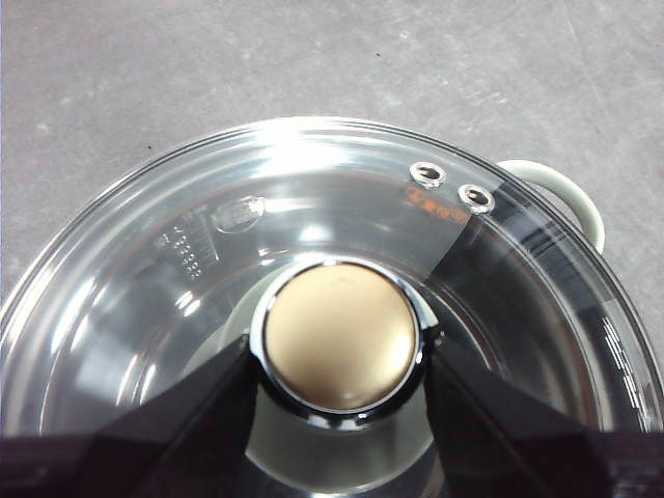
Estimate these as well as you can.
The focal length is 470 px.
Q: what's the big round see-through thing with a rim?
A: a glass pot lid
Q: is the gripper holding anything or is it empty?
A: It's closed around the round knob in the middle.
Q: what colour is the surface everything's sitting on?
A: grey
Q: Give me the depth of the pale round knob seen at [340, 334].
A: About 109 millimeters.
